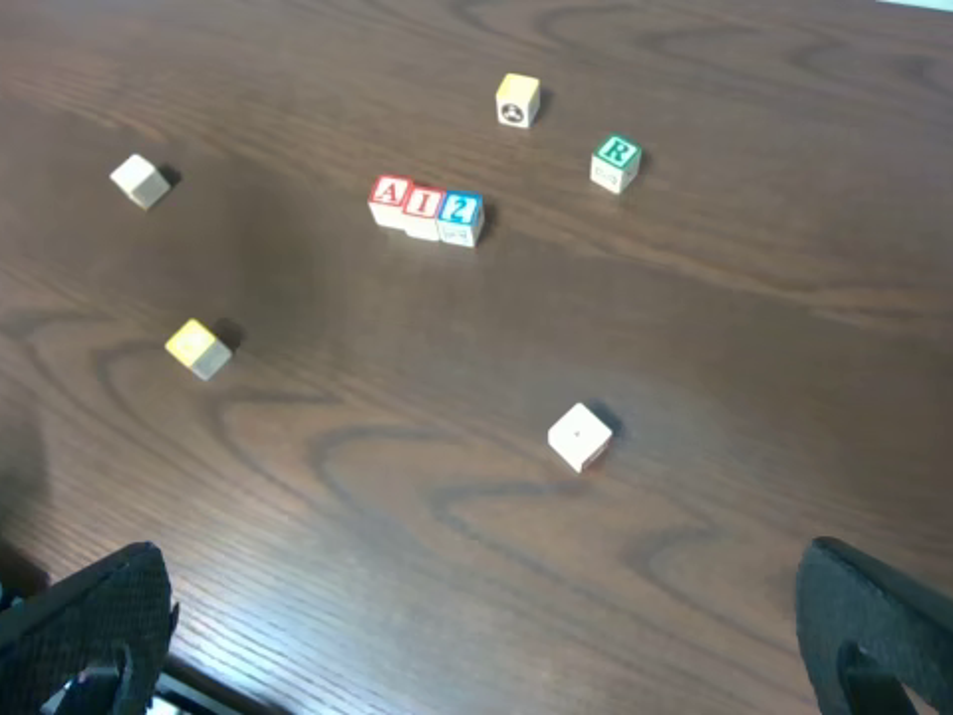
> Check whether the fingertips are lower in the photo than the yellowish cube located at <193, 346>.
yes
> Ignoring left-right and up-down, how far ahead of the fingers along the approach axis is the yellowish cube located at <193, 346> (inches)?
~14.6in
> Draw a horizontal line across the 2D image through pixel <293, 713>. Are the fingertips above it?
yes
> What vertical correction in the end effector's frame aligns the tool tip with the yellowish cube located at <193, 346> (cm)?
down 12.5cm
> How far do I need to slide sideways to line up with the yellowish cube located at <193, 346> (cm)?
left 21.3cm
